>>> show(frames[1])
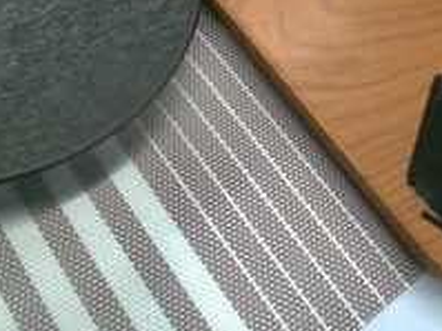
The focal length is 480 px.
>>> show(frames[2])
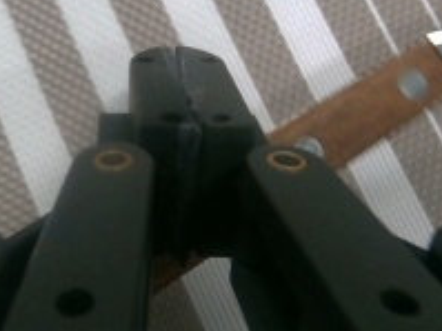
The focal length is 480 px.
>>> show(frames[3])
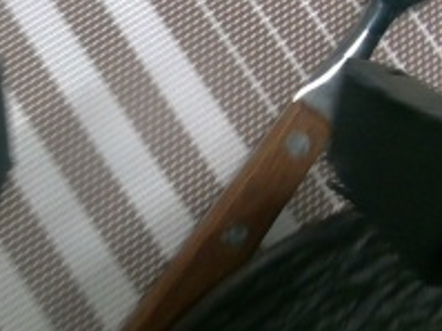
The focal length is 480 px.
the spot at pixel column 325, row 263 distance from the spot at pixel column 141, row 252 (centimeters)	4.5
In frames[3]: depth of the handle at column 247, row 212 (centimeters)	11.8
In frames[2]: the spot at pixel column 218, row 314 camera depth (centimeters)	10.9
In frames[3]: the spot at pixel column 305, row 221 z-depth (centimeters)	13.5
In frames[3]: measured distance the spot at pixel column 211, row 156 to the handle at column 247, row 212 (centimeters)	2.0
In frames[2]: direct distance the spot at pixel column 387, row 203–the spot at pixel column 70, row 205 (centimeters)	7.8
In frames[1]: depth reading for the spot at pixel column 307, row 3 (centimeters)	24.2
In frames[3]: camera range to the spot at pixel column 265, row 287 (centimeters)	10.7
